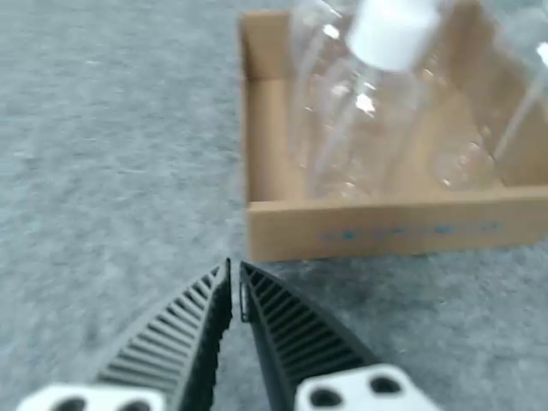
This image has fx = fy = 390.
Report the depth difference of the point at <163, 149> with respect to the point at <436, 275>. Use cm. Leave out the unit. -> 4.7
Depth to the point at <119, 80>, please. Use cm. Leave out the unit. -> 25.9
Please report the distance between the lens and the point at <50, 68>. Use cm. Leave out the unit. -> 27.0
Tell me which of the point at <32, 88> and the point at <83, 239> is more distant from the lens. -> point at <32, 88>
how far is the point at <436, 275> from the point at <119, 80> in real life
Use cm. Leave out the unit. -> 22.7
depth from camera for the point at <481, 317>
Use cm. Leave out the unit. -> 17.2
